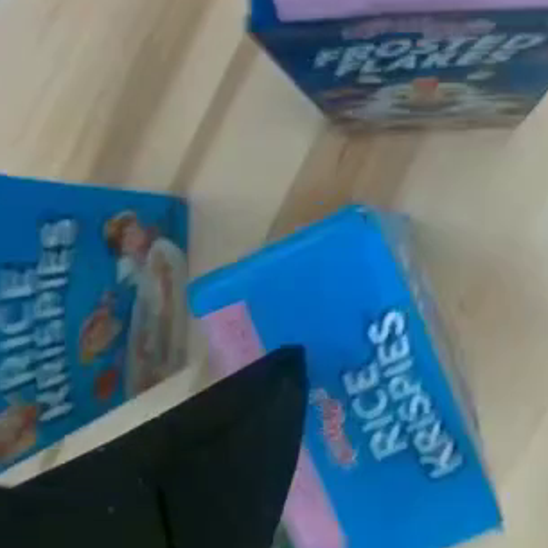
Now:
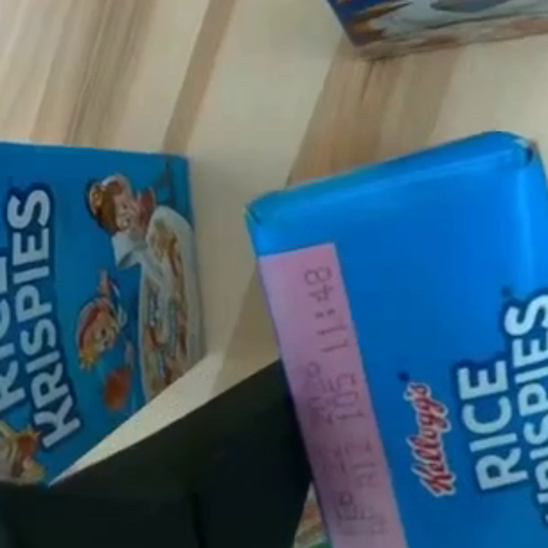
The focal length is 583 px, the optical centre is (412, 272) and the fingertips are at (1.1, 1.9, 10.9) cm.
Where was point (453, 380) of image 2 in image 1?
[341, 382]
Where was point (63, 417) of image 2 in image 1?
[60, 399]
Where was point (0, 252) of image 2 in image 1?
[31, 264]
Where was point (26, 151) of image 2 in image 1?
[60, 189]
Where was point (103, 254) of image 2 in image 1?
[109, 272]
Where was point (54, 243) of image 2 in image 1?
[72, 260]
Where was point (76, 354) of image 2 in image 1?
[77, 351]
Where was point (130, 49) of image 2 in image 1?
[148, 115]
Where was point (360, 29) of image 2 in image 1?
[337, 116]
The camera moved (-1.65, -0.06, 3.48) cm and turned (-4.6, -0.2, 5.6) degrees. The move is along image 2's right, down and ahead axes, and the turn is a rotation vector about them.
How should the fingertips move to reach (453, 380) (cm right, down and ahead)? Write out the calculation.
Match in image 1: (341, 382)
Lens distortion: small
Corrected for the turn = (341, 382) rotated by (4.6, 0.2, -5.6) degrees = (353, 340)
Parallax in x = 353 - 453 = -100 px
Pixels from centre = 353 - 412 = -59 px
Depth = (focal length * move right - pixels from centre * move ahead) / parallax = (583 * (-1.65) - (-59) * 3.48) / (-100) = (-961.95 - (-205.32)) / (-100) = -756.63 / (-100) = 7.6 cm
Right of the camera = (x - centre x) * depth / focal length = (453 - 412) * 7.6 / 583 = 0.5 cm
Down from the camera = (y - centre y) * depth / focal length = (380 - 272) * 7.6 / 583 = 1.4 cm
Offset = (right, down, depth) - fingertips = (0.5, 1.4, 7.6) - (1.1, 1.9, 10.9) = (-0.6, -0.5, -3.3) cm
If I closed now, would that point be between the fingertips? maybe
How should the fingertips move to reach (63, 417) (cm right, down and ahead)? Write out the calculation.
Match in image 1: (60, 399)
Lens distortion: small
Corrected for the turn = (60, 399) rotated by (4.6, 0.2, -5.6) degrees = (80, 383)
Parallax in y = 383 - 417 = -34 px
Pixels from centre = 383 - 272 = 111 px
Depth = (focal length * move down - pixels from centre * move ahead) / parallax = (583 * (-0.06) - 111 * 3.48) / (-34) = (-34.98 - 386.28) / (-34) = -421.26 / (-34) = 12.4 cm
Right of the camera = (x - centre x) * depth / focal length = (63 - 412) * 12.4 / 583 = -7.4 cm
Down from the camera = (y - centre y) * depth / focal length = (417 - 272) * 12.4 / 583 = 3.1 cm
Offset = (right, down, depth) - fingertips = (-7.4, 3.1, 12.4) - (1.1, 1.9, 10.9) = (-8.5, 1.2, 1.5) cm
If I closed now, would that point be between the fingertips? no
